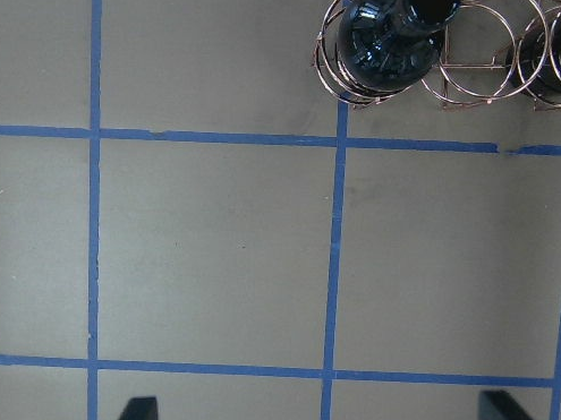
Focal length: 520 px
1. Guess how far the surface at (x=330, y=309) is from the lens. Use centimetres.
54.2 cm
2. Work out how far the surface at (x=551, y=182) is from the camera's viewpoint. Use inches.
20.7 in
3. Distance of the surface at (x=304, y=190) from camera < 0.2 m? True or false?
False
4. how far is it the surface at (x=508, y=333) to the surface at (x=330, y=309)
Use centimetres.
18.6 cm
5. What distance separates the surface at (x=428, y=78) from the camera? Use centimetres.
51.4 cm
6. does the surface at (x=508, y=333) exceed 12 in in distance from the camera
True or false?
True
